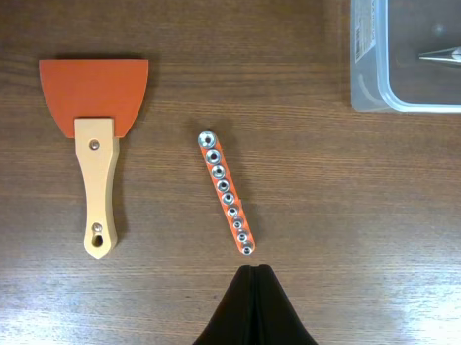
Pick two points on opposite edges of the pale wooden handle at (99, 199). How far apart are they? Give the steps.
Actual size ≈ 12.7 cm
Edge pixels: (95, 117), (102, 256)
Size in the image = √((102 - 95)² + (256 - 117)²) = 139 px
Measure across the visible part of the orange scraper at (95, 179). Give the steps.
Actual size ≈ 17.9 cm
Edge pixels: (94, 61), (96, 257)
Size in the image = √((96 - 94)² + (257 - 61)²) = 196 px
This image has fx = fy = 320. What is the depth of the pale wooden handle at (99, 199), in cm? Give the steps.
Depth = focal length × actual size / size in the image = 320 × 12.7 / 139 = 29.2 cm
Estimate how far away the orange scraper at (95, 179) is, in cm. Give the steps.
Depth = focal length × actual size / size in the image = 320 × 17.9 / 196 = 29.2 cm
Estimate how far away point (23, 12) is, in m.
0.30
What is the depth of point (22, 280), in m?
0.31
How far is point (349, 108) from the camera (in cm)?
31.1
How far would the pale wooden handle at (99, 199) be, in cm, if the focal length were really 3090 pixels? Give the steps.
Depth = focal length × actual size / size in the image = 3090 × 12.7 / 139 = 282.3 cm
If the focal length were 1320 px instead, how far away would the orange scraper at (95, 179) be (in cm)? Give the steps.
Depth = focal length × actual size / size in the image = 1320 × 17.9 / 196 = 120.6 cm
